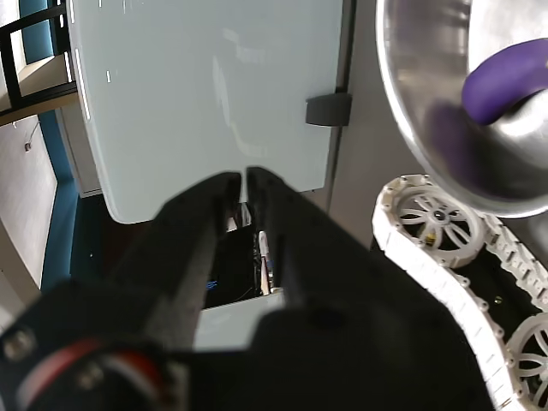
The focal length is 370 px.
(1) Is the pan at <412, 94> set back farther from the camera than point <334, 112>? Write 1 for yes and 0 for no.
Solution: 0
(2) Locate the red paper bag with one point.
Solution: Can't see any red paper bag.
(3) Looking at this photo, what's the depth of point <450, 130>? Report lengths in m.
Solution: 0.264 m.
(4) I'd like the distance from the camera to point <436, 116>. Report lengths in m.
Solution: 0.267 m.
